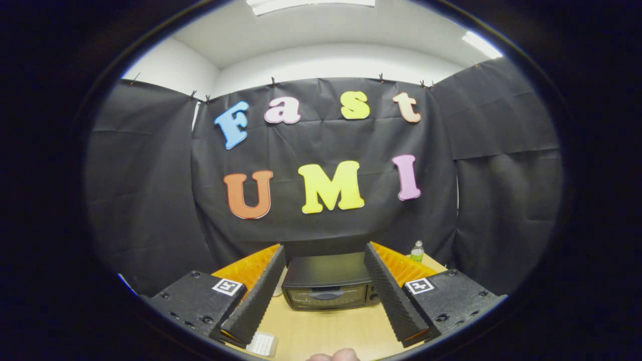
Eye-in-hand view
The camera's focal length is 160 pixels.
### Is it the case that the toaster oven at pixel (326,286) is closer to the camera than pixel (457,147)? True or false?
true

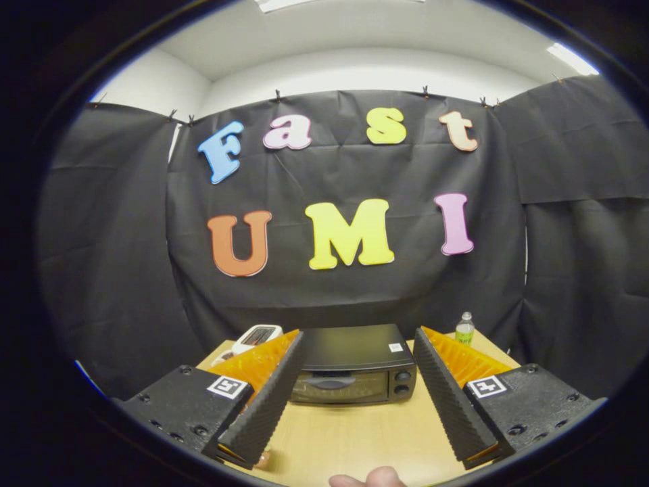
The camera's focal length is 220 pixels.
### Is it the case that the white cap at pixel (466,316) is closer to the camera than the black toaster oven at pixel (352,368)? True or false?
false

